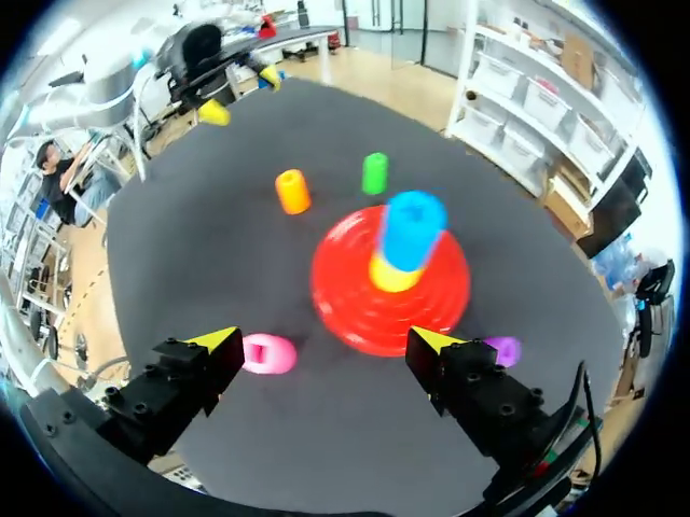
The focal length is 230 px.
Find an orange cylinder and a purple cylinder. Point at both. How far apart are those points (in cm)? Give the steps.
Orange cylinder: pixel (291, 185), depth ≈ 25.7 cm
Purple cylinder: pixel (507, 345), depth ≈ 15.2 cm
Gap across the image ≈ 26.7 cm
Depth gap = 25.7 - 15.2 = 10.5 cm
Total distance = sqrt(gap across the image^2 + depth gap^2) = sqrt(26.7^2 + 10.5^2) = 28.7 cm
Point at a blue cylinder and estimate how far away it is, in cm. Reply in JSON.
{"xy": [415, 218], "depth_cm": 13.8}
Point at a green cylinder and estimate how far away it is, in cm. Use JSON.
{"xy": [374, 169], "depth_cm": 26.9}
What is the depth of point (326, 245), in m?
0.247
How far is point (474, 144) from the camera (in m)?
1.210
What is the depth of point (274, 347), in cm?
17.6
